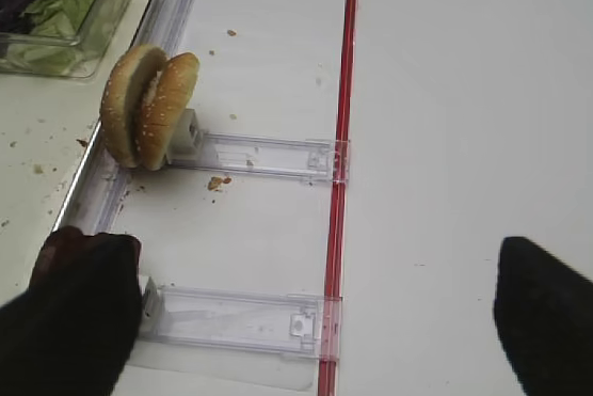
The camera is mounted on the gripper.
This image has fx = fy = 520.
Prompt: Lateral offset direction of the red strip relative to the TCP: left or right? Tell me briefly.
Response: Right.

Prompt: remaining gripper advance to the red strip (cm)? Tell me briefly.
Response: Approx. 19.9 cm.

